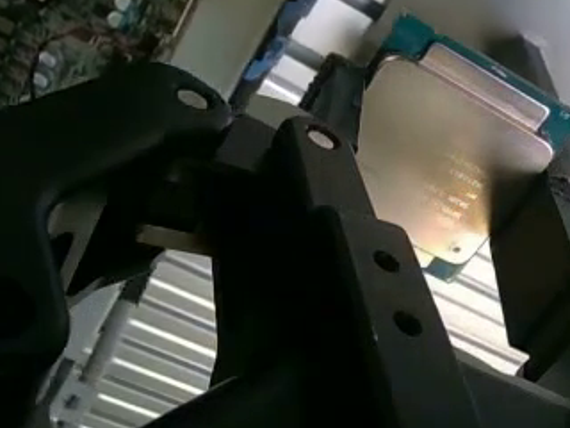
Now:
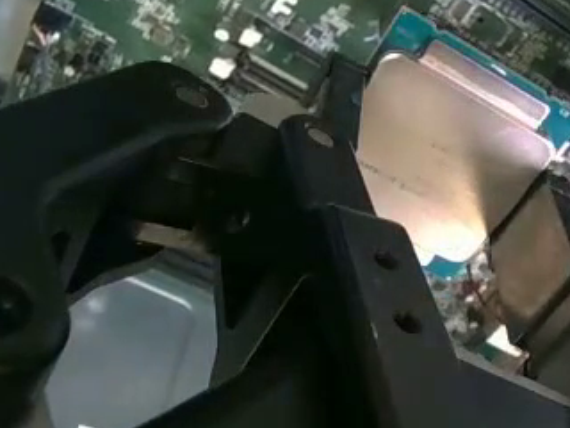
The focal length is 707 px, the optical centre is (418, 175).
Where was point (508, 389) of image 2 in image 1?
on the gripper
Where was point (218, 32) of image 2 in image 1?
out of view
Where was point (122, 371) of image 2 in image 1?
out of view
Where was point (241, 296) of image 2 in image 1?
on the gripper
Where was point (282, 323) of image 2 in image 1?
on the gripper
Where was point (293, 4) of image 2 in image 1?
out of view
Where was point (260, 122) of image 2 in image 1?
on the gripper
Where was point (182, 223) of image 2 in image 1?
on the gripper
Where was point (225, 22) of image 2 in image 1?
out of view
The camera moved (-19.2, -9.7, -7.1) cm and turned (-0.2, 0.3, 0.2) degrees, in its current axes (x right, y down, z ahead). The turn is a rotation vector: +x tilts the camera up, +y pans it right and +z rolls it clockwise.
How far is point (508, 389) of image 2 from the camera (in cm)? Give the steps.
In image 1: it moves with the camera, so can't triangulate
Depth by eye ≈ 8.7 cm
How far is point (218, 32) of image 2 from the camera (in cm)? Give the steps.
In image 1: out of view, so can't triangulate
Depth by eye ≈ 33.1 cm
